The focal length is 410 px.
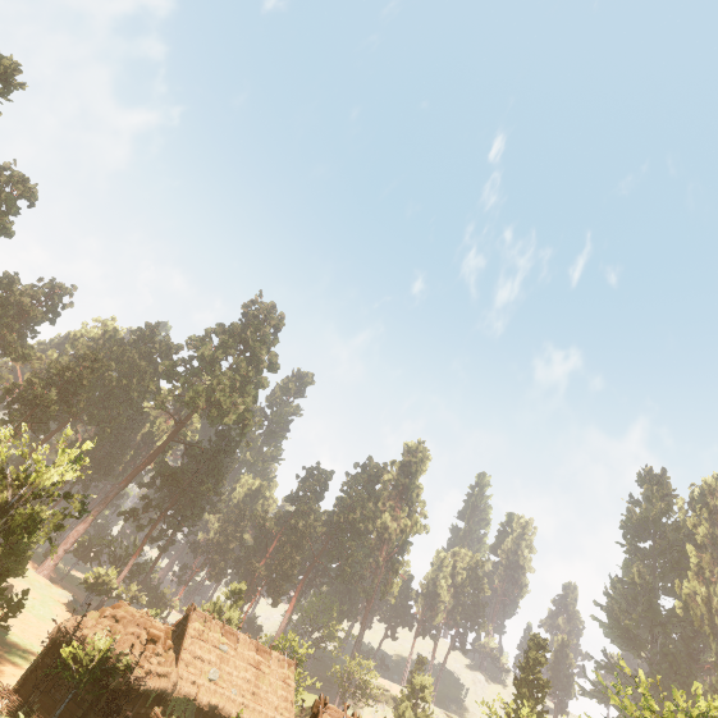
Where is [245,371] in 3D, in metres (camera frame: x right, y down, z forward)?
(-19.85, 2.32, 72.04)

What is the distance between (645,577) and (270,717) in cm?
7632

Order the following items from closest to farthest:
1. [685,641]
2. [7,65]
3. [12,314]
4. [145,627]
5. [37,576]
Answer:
[145,627] → [7,65] → [37,576] → [12,314] → [685,641]

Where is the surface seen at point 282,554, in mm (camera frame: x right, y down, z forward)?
(-13370, 34240, 71518)

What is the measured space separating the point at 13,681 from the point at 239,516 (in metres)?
50.1

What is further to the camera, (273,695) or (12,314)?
(12,314)

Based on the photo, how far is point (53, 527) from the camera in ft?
110

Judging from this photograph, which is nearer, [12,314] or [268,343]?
[12,314]

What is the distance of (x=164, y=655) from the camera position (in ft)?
96.8

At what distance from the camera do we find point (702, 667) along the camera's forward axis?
66.5 m

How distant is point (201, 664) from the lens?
32756mm

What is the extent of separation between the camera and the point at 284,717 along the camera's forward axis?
115 feet

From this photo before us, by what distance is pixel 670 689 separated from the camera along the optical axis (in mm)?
63409

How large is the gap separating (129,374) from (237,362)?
1759 centimetres

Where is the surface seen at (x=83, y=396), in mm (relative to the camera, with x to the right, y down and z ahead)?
(-38642, 5289, 58578)

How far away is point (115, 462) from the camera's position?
67563 millimetres

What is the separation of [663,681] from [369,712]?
5178cm

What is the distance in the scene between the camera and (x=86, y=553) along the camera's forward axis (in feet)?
214

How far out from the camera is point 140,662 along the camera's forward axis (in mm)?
27140

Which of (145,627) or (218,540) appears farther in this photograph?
(218,540)

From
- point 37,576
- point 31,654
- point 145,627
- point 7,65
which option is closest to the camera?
point 145,627

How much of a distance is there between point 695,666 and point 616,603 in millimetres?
13291

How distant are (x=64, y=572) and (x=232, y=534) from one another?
26932mm
